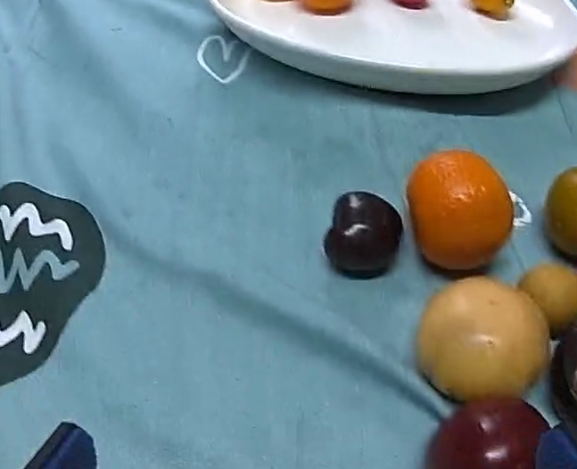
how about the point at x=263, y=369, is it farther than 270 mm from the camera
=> No.
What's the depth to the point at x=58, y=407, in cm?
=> Around 17.3 cm.
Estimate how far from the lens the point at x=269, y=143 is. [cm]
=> That's 26.8 cm.
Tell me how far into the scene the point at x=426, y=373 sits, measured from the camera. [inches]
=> About 6.7 in from the camera.
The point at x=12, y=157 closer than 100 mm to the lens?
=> No.
